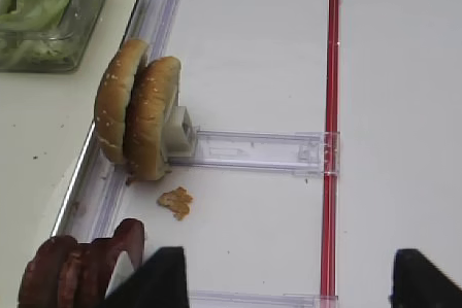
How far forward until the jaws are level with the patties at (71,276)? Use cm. roughly 11.8 cm
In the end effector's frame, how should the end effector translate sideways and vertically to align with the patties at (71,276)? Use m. left 0.113 m; down 0.092 m
